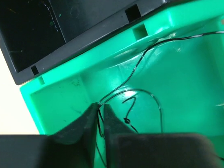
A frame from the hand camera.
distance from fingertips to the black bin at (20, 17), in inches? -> From the fingertips, the distance to the black bin at (20, 17) comes to 4.6 in.
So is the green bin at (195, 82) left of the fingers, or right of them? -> For alignment with the green bin at (195, 82), the direction of travel is right.
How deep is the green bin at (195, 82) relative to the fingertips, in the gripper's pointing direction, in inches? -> Along the gripper's pointing direction, the green bin at (195, 82) lies ahead of the fingertips by 0.5 in.
